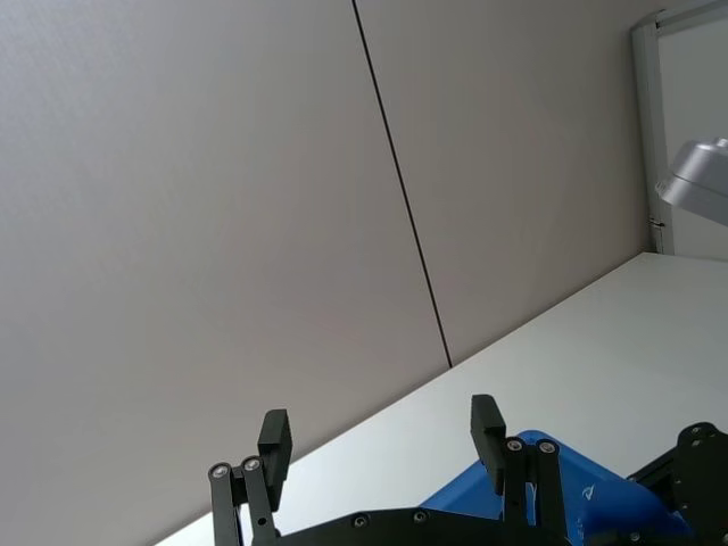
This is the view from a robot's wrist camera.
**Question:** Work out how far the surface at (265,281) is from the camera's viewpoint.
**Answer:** 48.1 cm.

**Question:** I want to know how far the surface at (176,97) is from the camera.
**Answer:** It's 41.5 cm away.

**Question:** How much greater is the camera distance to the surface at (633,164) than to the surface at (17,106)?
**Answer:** Around 35.9 cm deeper.

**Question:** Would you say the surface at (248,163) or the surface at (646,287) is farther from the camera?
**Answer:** The surface at (646,287) is more distant.

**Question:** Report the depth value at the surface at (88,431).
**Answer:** Its depth is about 42.3 cm.

